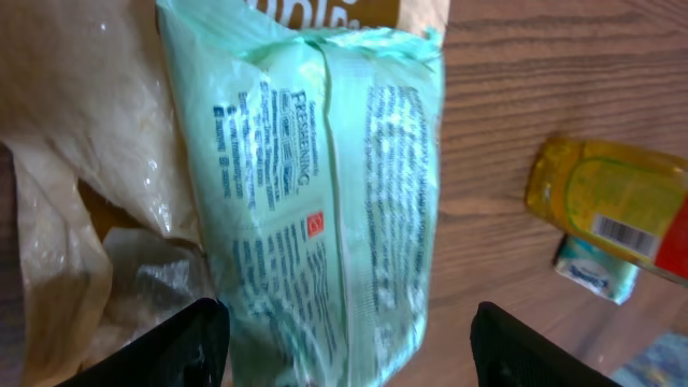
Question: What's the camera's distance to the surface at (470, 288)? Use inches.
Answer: Roughly 9.8 in.

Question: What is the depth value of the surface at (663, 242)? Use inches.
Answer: 7.0 in, roughly.

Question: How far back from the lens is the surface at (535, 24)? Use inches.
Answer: About 7.1 in.

